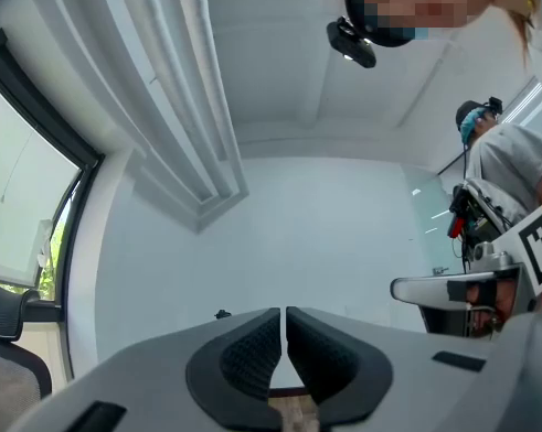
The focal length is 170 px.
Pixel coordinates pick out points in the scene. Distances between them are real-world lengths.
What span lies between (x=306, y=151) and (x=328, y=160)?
1.104ft

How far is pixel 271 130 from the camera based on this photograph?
7.430 feet

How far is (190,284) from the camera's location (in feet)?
4.431

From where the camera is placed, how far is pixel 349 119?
235.8 centimetres

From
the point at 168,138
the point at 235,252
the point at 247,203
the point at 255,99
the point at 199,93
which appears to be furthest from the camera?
the point at 255,99

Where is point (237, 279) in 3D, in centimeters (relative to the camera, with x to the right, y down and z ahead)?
(-30.6, 57.2, 143.1)

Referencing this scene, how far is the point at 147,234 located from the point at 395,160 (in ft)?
9.708

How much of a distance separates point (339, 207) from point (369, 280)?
2.615 feet

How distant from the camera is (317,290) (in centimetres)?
135.5

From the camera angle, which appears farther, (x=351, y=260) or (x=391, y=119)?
(x=391, y=119)

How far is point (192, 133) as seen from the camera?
0.991 metres

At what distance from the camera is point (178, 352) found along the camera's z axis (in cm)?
4.9

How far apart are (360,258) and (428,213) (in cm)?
126.0

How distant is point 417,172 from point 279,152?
202.6 centimetres

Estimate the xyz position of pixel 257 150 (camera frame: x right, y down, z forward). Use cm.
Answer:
(-17.7, -85.8, 211.6)

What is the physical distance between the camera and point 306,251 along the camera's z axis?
1497 millimetres

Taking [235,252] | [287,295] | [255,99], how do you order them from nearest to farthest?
[287,295] → [235,252] → [255,99]

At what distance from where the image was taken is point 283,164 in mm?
1912

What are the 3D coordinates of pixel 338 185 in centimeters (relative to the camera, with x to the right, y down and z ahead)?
(74.8, -35.0, 176.9)

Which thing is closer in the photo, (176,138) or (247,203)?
(176,138)

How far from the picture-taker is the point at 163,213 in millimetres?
1107

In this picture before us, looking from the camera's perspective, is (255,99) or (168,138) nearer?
(168,138)

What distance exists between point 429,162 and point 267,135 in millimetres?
2676
